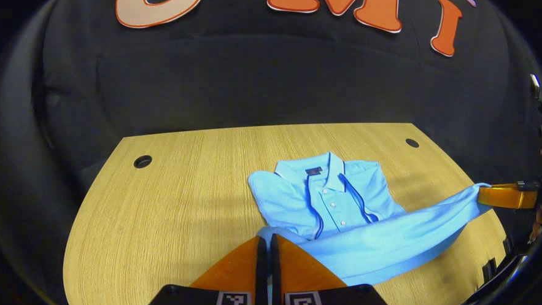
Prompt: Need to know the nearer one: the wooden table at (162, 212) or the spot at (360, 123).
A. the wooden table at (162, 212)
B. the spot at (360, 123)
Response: A

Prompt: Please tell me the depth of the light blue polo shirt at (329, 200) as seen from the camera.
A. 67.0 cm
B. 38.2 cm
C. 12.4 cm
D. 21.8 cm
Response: B

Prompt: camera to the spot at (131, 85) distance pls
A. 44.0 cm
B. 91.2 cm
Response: A

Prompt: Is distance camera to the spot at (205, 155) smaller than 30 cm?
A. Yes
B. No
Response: B

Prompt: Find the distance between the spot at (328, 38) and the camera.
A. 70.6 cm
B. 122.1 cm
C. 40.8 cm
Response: C

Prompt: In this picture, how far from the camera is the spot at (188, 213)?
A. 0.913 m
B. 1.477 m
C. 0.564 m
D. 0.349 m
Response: D

